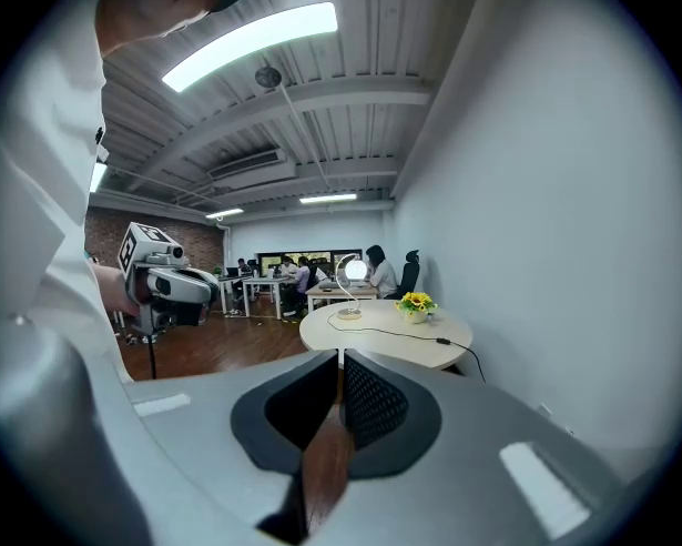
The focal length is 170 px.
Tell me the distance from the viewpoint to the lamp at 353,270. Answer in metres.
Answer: 0.984
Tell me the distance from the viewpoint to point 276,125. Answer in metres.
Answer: 1.670
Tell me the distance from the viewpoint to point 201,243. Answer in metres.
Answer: 3.819
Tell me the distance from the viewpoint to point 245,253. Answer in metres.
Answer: 4.509
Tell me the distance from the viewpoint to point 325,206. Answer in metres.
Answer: 3.935
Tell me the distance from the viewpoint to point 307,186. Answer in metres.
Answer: 3.436
